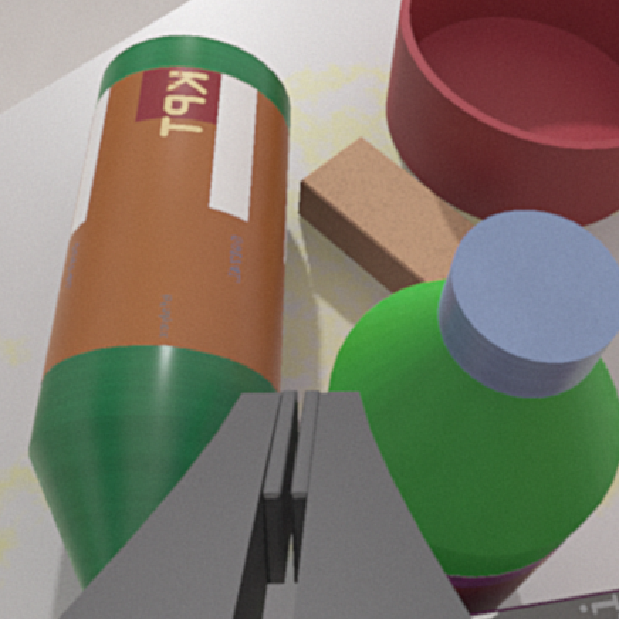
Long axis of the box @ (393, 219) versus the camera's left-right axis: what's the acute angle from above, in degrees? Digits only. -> 45
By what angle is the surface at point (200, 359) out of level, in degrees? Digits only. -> 20
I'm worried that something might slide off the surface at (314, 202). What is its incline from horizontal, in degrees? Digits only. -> 89
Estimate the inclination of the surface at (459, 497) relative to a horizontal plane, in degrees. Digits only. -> 59
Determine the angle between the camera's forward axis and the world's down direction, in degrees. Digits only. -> 31
